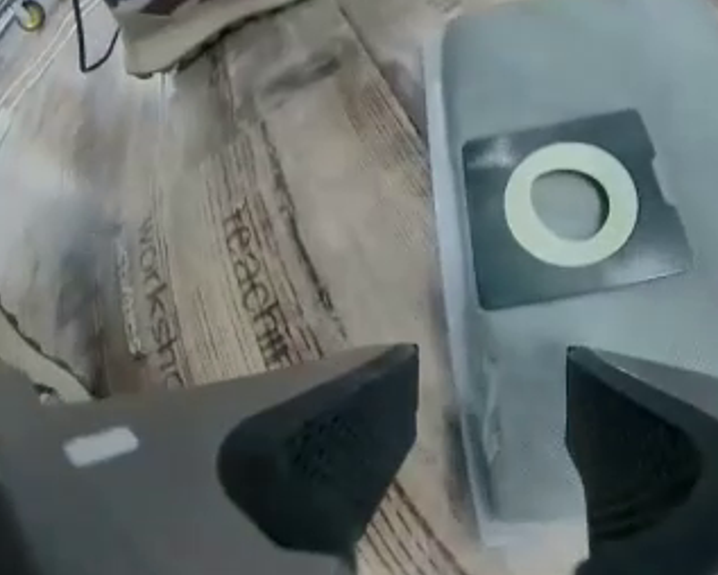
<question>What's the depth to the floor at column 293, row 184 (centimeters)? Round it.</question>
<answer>22 centimeters</answer>
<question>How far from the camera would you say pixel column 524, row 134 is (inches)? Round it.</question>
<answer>6 inches</answer>
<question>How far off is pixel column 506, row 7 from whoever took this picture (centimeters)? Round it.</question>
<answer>18 centimeters</answer>
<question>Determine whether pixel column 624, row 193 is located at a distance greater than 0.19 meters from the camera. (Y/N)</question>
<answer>N</answer>
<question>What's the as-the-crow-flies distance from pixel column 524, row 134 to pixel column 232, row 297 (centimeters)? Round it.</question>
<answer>20 centimeters</answer>
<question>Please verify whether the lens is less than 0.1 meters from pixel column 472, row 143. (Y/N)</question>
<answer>N</answer>
